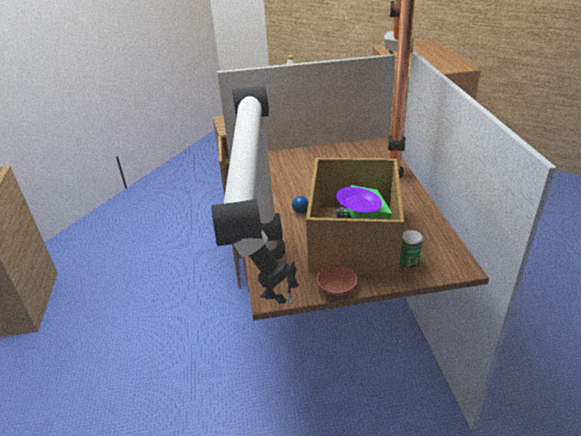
the depth at the plate located at (x=359, y=199)? Reply in plain English.
The plate located at (x=359, y=199) sits 1.72 meters from the camera.
How far away does the can located at (x=410, y=249) sit from the point where this was shot? Reply in plain English.
Seen from the camera, the can located at (x=410, y=249) lies at a depth of 1.60 meters.
Report the depth value at the bowl located at (x=337, y=280). Reply in plain English.
Along the camera's viewing axis, the bowl located at (x=337, y=280) is 1.61 meters out.
Please identify which of point (x=348, y=100) and point (x=481, y=329) is nearest the camera. Reply in plain English.
In the depth comparison of point (x=348, y=100) and point (x=481, y=329), the closer one is point (x=481, y=329).
Give an estimate of the distance between the ball located at (x=300, y=204) and the can located at (x=410, y=249). Reply in plain English.
The distance separating the ball located at (x=300, y=204) and the can located at (x=410, y=249) is roughly 0.49 meters.
am i right that the ball located at (x=300, y=204) is further from camera than point (x=381, y=248)
True or false?
True.
Tell me the distance from the camera to point (x=424, y=304). Reply in plain English.
The range from the camera to point (x=424, y=304) is 2.49 meters.
